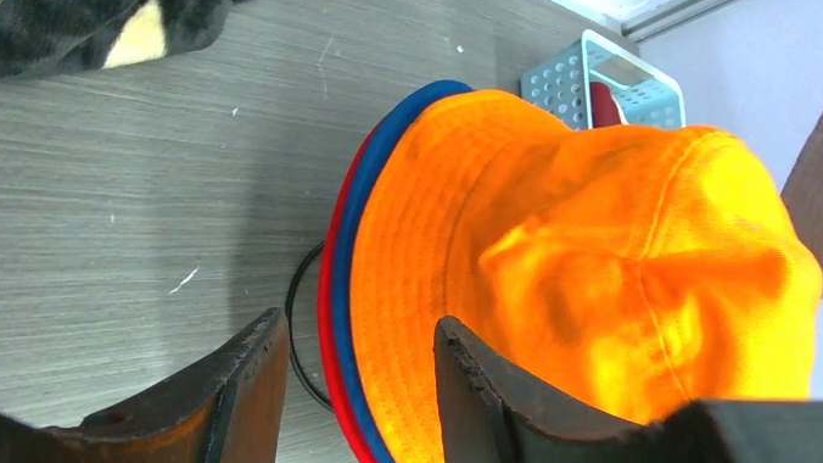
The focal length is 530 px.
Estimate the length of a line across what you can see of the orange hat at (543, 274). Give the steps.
True span: about 18.5 cm
Edges: (352, 338), (778, 197)
Span in the image = sqrt((778 - 352)^2 + (338 - 197)^2) = 449 px
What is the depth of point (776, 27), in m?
0.646
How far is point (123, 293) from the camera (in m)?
0.305
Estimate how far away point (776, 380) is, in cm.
17.7
